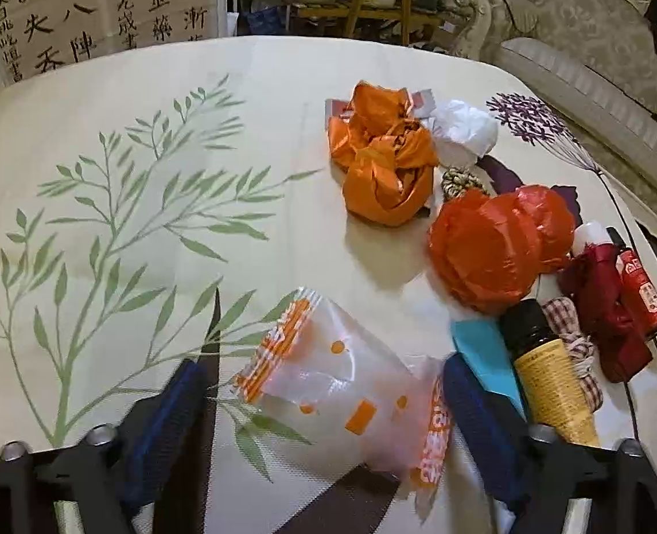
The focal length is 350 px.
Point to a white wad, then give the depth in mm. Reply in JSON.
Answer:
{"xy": [467, 125], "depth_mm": 181}

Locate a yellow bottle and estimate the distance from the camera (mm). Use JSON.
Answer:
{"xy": [547, 373], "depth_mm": 109}

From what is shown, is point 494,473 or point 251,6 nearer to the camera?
point 494,473

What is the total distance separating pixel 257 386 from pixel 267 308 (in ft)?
0.11

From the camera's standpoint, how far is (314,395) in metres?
0.11

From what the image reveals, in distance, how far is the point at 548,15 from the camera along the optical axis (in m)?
1.28

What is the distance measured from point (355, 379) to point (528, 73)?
1.56 meters

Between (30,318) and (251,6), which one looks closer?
(30,318)

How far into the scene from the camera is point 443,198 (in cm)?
18.5

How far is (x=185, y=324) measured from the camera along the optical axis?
12.8 centimetres

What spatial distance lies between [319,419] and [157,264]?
0.10 metres

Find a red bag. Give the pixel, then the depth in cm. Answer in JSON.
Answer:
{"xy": [496, 246], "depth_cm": 11.7}

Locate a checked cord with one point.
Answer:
[576, 345]

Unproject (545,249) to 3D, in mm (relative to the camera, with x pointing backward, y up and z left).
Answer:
(-138, 8, -98)

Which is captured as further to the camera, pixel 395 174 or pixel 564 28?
pixel 564 28

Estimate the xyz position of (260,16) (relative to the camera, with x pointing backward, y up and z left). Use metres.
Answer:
(-1.090, 0.970, 0.256)

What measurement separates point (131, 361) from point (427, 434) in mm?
112

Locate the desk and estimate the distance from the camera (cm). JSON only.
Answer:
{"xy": [88, 114], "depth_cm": 21.6}

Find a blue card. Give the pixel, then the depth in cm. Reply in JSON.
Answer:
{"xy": [484, 350], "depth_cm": 13.1}

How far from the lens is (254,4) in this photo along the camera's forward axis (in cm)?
104.0

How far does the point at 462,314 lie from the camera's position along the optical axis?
14.3cm

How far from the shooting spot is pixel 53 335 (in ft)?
0.38

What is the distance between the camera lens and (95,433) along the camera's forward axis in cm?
6.6
